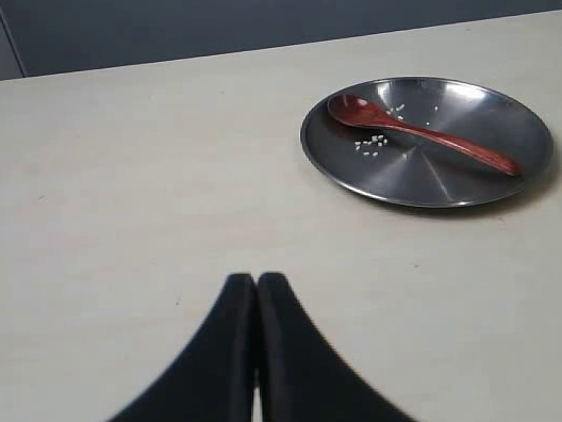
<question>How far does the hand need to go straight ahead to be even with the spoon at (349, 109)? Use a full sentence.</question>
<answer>The remaining forward travel before the fingers are even with the spoon at (349, 109) is 0.39 meters.</answer>
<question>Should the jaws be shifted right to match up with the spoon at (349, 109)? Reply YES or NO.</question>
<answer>YES</answer>
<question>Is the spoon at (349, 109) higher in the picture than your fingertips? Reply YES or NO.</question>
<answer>YES.</answer>
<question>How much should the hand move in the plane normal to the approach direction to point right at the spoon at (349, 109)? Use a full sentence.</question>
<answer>The sideways and vertical offset from the gripper's axis to the spoon at (349, 109) is 0.09 meters to the right and 0.05 meters down.</answer>
